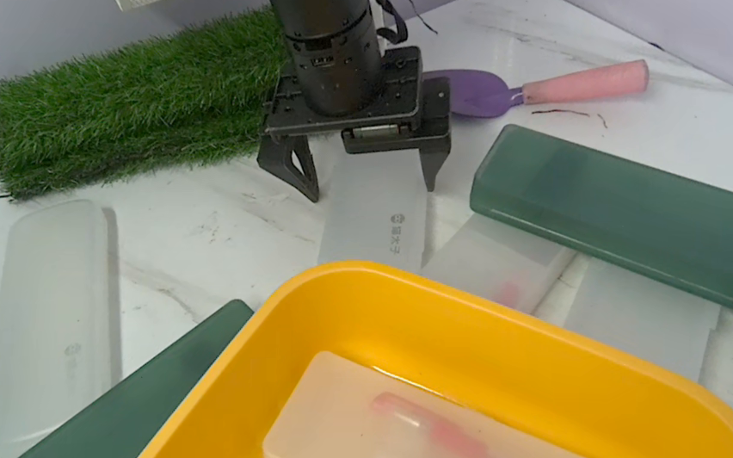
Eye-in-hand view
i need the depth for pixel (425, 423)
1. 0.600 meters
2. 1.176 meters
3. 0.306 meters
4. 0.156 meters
3

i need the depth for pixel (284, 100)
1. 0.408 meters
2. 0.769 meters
1

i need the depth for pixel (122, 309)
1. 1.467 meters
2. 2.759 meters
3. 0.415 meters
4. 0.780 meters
3

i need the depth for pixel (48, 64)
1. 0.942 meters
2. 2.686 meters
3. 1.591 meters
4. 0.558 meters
4

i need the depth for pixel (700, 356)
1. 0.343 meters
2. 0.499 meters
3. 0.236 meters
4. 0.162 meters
1

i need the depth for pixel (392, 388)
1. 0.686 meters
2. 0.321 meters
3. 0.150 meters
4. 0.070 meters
2

